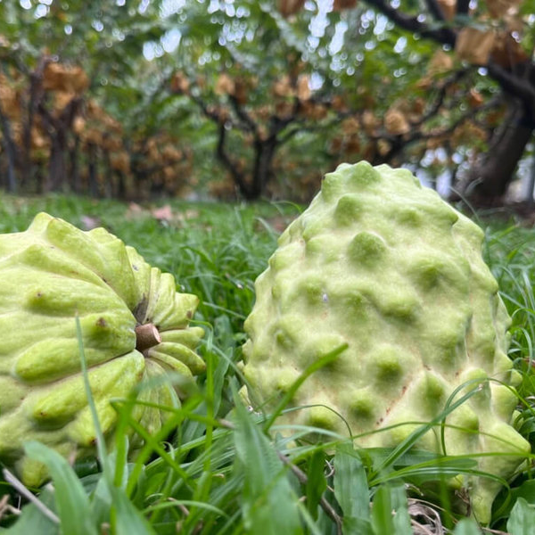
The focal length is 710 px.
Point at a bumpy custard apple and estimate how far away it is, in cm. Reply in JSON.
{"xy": [387, 323], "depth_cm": 26.9}
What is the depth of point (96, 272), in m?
0.289
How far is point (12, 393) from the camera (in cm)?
26.5
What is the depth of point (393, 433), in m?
0.263
